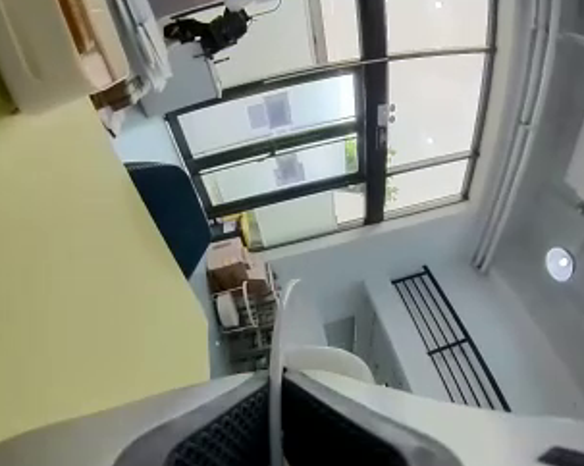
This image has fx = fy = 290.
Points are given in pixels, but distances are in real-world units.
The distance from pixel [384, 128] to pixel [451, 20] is 168 cm.
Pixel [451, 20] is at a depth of 296 cm.
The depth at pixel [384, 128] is 374 cm.
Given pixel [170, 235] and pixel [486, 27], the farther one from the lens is pixel [486, 27].
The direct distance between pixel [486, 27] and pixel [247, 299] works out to 486 cm.
